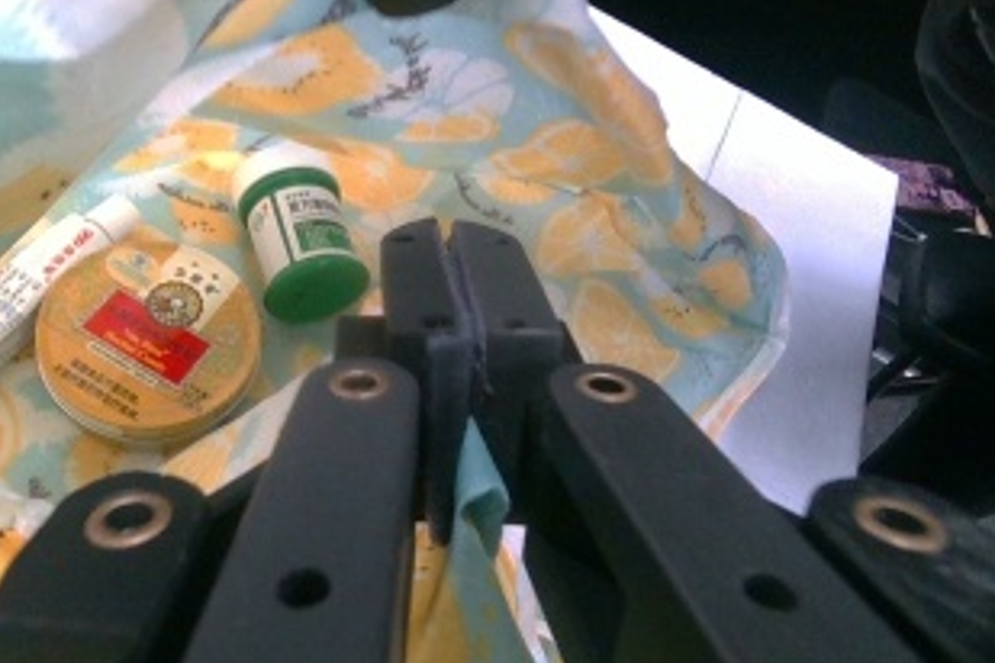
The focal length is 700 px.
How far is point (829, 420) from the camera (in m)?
0.31
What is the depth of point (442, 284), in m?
0.10
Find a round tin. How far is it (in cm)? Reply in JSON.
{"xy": [149, 339], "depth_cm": 21.6}
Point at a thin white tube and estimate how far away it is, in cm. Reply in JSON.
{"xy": [40, 284], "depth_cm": 21.4}
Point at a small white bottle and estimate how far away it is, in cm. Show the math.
Position in the image: (297, 242)
Opposite edges: (252, 247), (344, 217)
Size in pixels = √((344 − 252)² + (247 − 217)²) = 97 px
Actual size ≈ 3.3 cm
Depth = focal length × actual size ÷ size in pixels = 700 × 3.3 ÷ 97 = 23.8 cm
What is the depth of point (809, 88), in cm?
96.3
